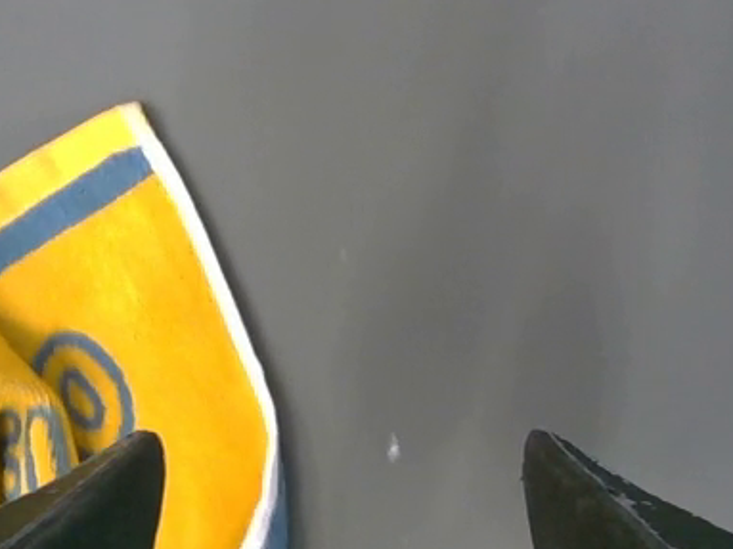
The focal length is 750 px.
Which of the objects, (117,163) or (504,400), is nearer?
(504,400)

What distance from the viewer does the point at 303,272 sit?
0.737ft

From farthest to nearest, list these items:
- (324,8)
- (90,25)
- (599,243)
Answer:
(90,25) → (324,8) → (599,243)

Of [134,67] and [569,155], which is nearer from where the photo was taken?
[569,155]

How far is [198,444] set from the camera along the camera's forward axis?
23.2cm

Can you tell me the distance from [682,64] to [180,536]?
0.200 meters

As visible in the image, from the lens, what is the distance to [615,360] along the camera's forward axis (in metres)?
0.200

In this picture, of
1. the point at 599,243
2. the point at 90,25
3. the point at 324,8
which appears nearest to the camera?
the point at 599,243

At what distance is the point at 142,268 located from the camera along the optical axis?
23.7cm

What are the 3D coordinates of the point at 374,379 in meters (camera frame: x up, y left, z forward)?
(-0.031, -0.002, 0.219)

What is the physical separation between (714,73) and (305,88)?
0.362 ft

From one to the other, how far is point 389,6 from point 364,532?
152mm

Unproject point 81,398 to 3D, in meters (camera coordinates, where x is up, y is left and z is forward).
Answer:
(-0.041, 0.094, 0.242)

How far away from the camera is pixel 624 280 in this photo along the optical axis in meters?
0.200

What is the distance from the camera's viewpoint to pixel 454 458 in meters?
0.212

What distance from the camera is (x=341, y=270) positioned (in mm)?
221

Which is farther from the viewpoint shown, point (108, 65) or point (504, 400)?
point (108, 65)

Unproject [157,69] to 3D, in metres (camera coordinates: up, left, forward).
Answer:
(0.063, 0.065, 0.238)

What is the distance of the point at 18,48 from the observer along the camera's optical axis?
253mm

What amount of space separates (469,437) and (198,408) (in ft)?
0.280

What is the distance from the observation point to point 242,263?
230mm

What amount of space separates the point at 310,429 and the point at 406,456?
0.030m
